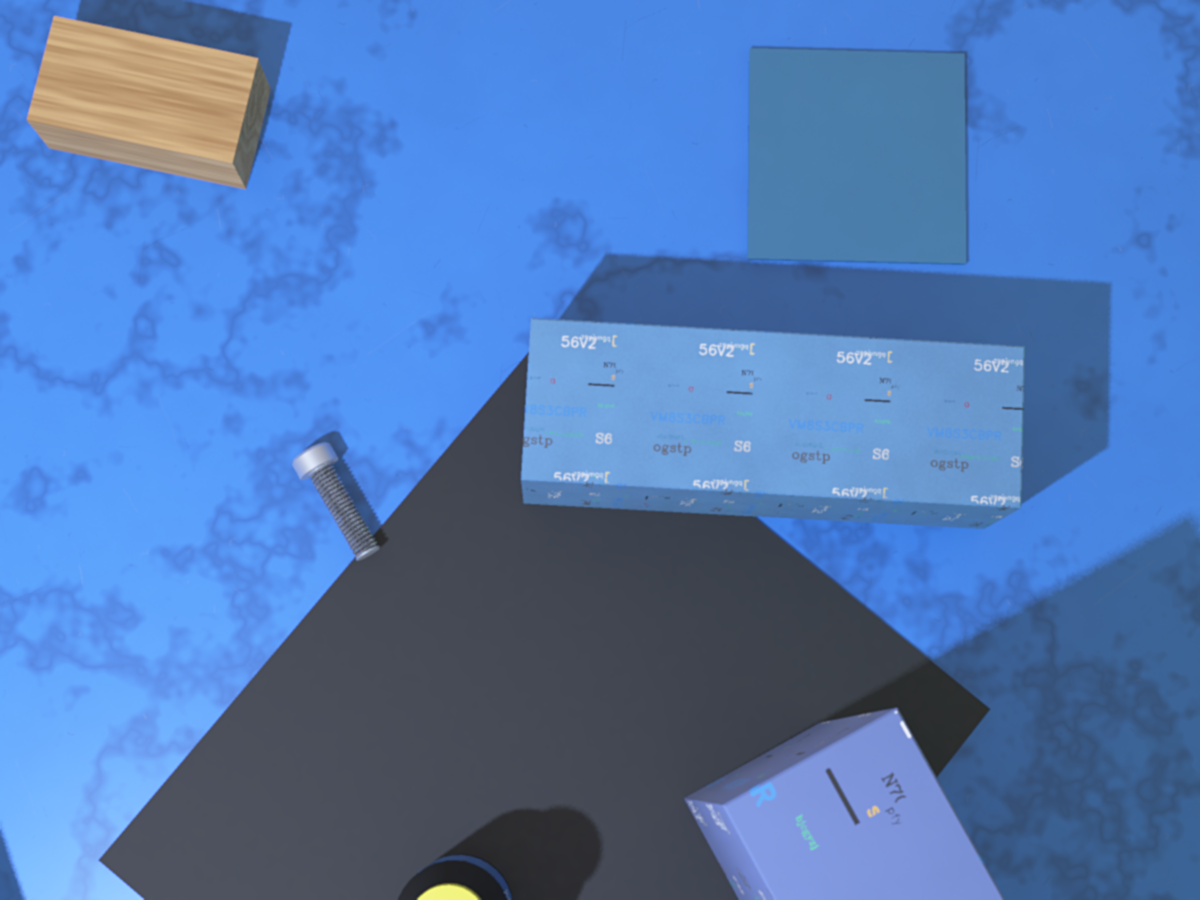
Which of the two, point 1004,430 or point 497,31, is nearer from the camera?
point 1004,430

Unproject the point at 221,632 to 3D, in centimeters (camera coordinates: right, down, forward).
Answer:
(-16.4, 7.9, 90.4)

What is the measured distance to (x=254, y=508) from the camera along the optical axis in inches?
35.95

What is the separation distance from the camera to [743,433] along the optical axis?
0.845m

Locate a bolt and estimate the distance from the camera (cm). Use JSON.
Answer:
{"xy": [335, 497], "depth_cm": 90.0}

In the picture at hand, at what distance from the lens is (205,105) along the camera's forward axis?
0.898m

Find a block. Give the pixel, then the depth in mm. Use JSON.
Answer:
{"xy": [149, 102], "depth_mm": 898}

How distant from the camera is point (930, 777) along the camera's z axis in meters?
0.694

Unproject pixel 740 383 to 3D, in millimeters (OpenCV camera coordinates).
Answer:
(57, -27, 848)

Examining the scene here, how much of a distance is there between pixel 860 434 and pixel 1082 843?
211 millimetres

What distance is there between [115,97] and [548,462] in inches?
9.91

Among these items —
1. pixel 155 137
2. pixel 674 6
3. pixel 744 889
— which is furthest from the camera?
pixel 674 6

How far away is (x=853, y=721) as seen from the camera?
763 mm

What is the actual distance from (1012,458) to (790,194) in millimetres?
171

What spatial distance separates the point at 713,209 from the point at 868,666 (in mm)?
216

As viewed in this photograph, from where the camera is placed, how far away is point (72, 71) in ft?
2.951

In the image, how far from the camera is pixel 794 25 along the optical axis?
95.3 centimetres

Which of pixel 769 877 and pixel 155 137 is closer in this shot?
pixel 769 877

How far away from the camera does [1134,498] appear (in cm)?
92.2
